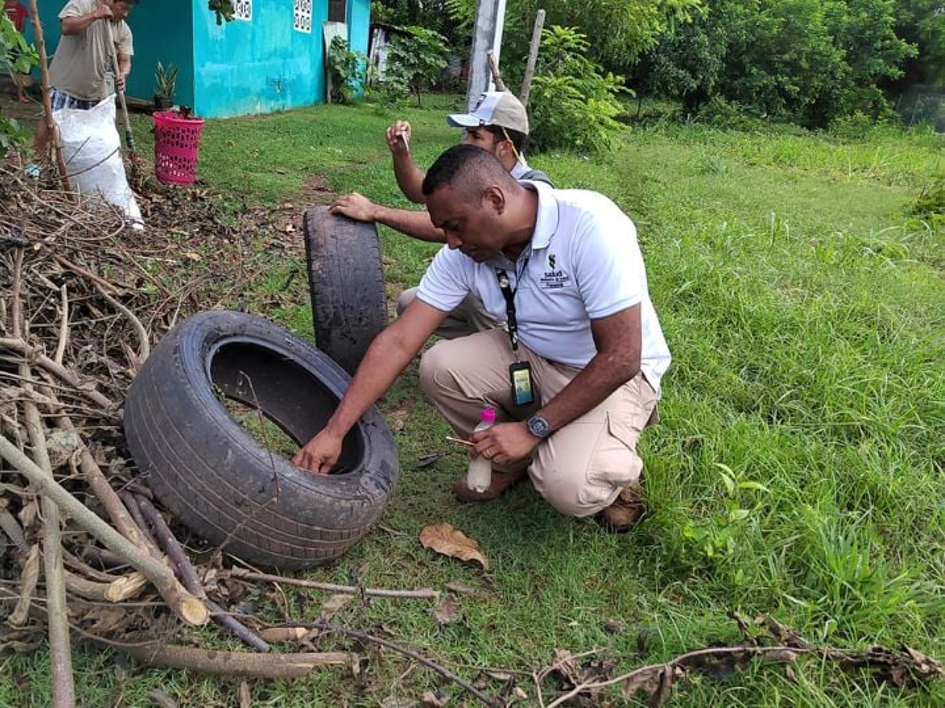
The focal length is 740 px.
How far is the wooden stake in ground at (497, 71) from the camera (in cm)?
659.8
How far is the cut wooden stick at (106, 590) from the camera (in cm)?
193.1
